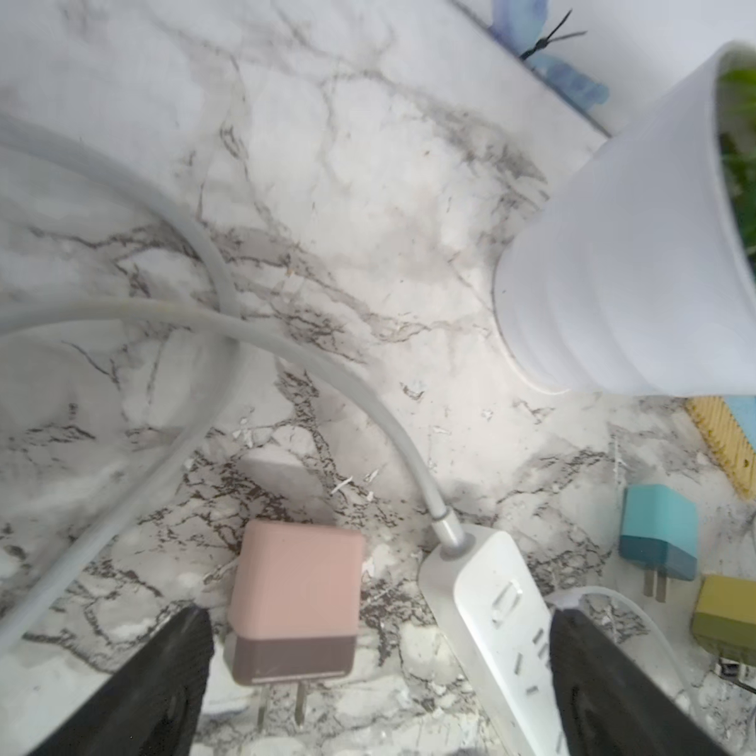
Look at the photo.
Q1. Quick one: depth of the white power strip? Round it.
A1. about 7 inches

Q2. Left or right: where is the pink charger relative to the jaws?
A2. left

Q3. Identify whether the white power strip is left or right of the gripper in the image.
A3. right

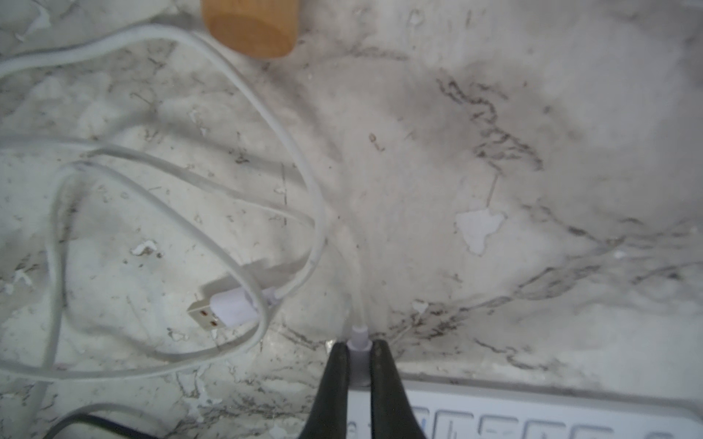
Q4. Quick one: depth of the white plug located at <359, 337>? Round it.
A4. about 4 inches

